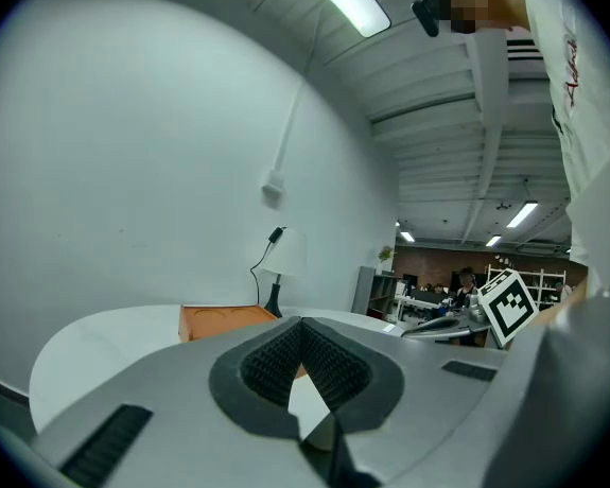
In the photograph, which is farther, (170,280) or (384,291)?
(384,291)

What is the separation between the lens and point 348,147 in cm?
114.8

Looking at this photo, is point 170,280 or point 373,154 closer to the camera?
point 170,280

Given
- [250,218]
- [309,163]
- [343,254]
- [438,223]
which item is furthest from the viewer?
[438,223]

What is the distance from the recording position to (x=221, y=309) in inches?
16.39

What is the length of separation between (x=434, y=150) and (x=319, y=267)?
2.142m

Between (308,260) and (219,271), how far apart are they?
0.495 metres

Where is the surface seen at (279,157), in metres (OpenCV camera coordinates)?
(-0.125, -0.431, 0.730)

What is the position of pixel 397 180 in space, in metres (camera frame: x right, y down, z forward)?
(1.358, -0.916, 2.080)

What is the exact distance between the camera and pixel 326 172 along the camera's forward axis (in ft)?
3.224

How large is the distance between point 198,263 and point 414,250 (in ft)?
20.826

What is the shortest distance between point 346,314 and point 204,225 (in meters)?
0.809

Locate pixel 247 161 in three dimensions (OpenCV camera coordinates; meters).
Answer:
(-0.249, -0.360, 0.627)

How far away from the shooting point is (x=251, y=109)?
0.598 meters

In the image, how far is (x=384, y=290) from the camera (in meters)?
1.594

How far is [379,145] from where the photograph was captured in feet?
5.260

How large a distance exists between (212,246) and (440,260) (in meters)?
6.422

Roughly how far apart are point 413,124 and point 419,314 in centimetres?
454.1

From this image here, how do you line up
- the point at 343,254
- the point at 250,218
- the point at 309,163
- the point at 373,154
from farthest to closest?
1. the point at 373,154
2. the point at 343,254
3. the point at 309,163
4. the point at 250,218

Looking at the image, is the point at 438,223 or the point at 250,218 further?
the point at 438,223

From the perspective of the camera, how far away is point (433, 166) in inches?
72.45

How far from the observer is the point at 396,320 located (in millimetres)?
1708

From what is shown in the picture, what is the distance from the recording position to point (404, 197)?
297.7 centimetres
